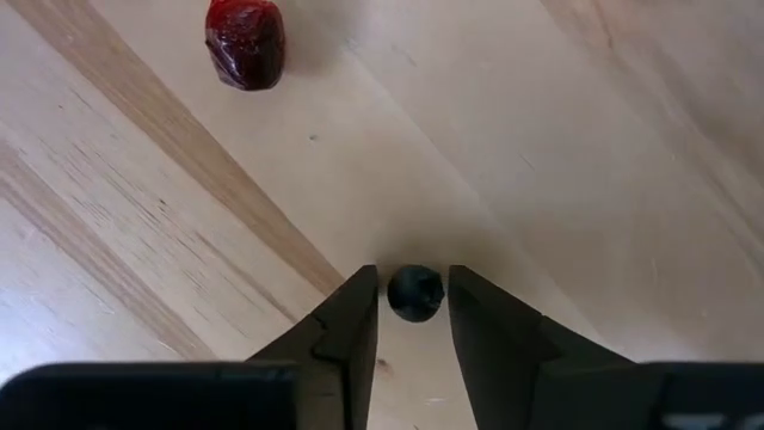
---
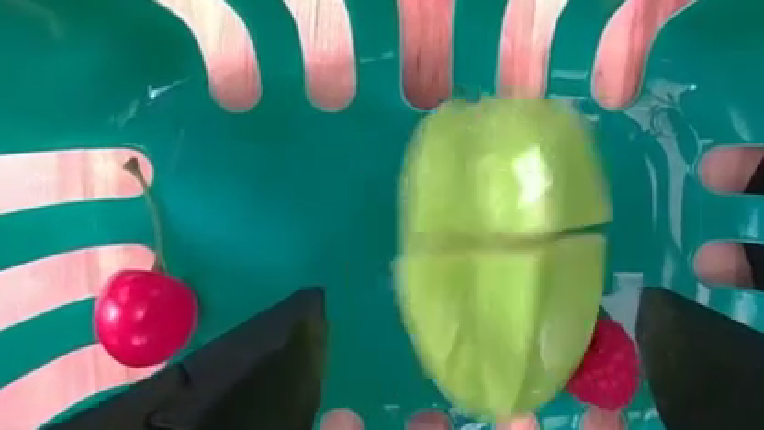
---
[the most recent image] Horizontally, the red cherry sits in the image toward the left.
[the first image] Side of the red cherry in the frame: left.
